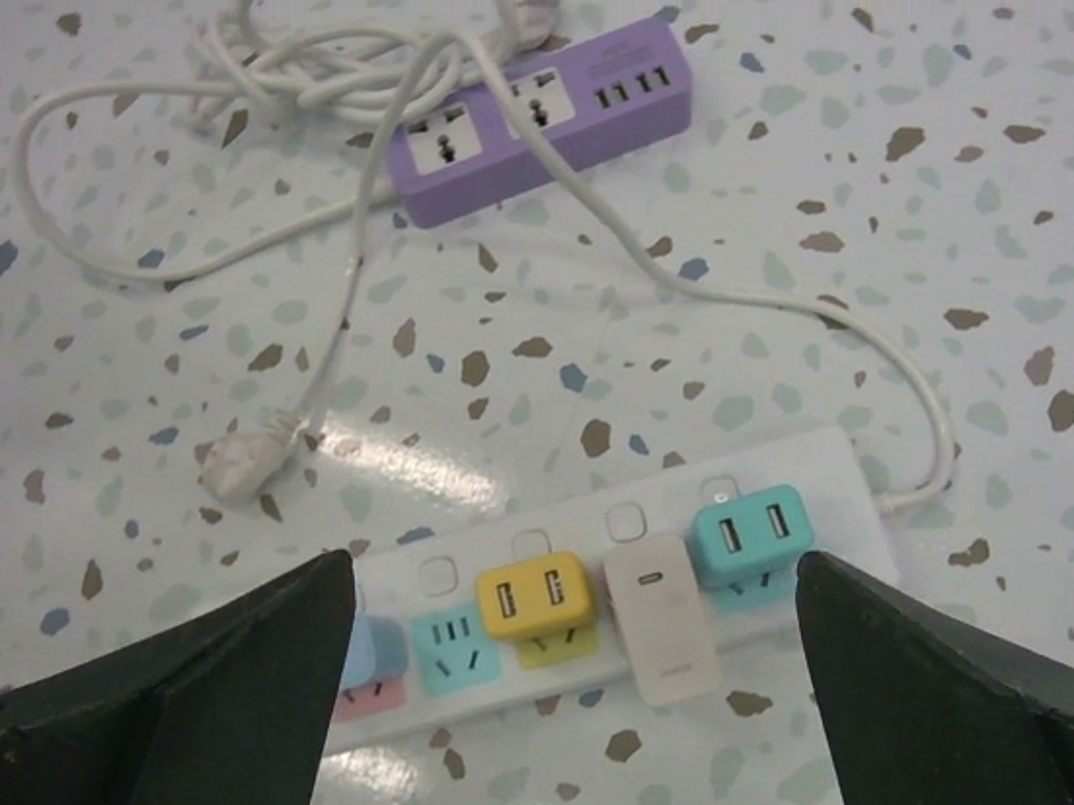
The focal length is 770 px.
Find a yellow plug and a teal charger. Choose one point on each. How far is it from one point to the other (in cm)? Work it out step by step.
Yellow plug: pixel (537, 595), depth ≈ 27.7 cm
Teal charger: pixel (753, 535), depth ≈ 27.4 cm
Offset in the image plane ≈ 8.0 cm
Depth offset = 27.7 − 27.4 = 0.3 cm
Straight-line distance = √(offset in the image plane² + depth offset²) = √(8.0² + 0.3²) = 8.0 cm
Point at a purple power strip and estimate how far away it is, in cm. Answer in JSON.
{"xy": [624, 78], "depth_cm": 37.8}
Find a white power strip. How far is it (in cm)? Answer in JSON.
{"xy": [402, 583], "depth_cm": 32.9}
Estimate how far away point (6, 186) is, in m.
0.438
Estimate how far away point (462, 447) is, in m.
0.372
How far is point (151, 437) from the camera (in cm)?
39.1
